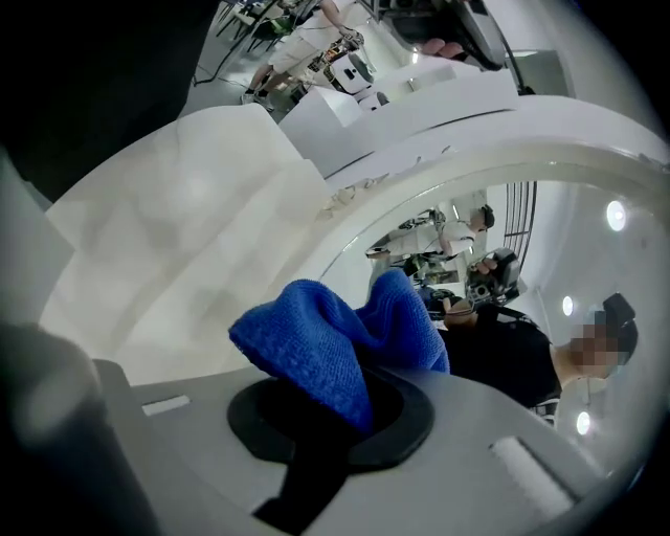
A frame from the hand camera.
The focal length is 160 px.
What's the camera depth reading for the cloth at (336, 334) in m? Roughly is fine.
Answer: Roughly 0.07 m from the viewpoint.
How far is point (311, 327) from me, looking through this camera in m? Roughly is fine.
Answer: Close to 0.07 m.
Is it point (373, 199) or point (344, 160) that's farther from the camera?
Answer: That's point (344, 160).
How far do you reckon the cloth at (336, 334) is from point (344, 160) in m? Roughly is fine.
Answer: roughly 1.30 m
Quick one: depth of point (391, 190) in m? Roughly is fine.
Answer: It's 0.22 m away.
